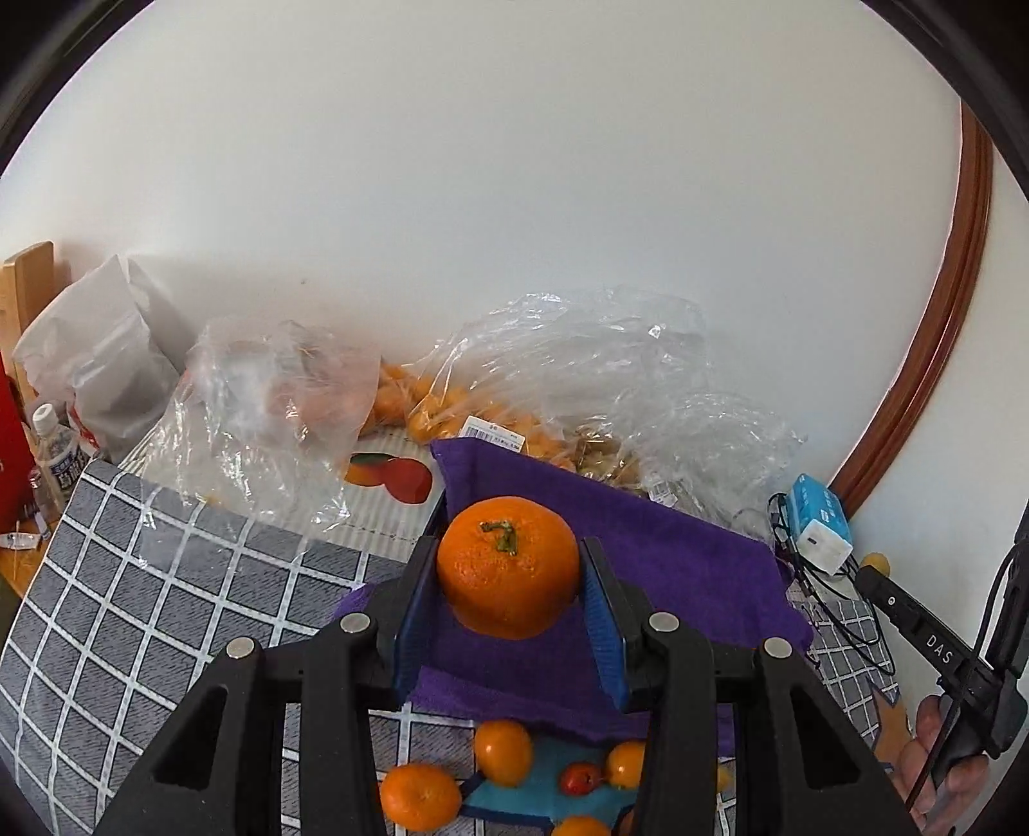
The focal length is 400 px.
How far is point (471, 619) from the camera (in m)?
0.100
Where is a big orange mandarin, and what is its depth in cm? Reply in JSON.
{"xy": [509, 555], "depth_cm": 10.0}
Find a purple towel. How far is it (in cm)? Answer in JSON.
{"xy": [719, 579], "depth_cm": 33.1}
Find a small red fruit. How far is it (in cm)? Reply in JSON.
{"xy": [580, 779], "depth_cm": 15.8}
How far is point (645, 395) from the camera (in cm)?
40.3
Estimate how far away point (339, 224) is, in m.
0.336
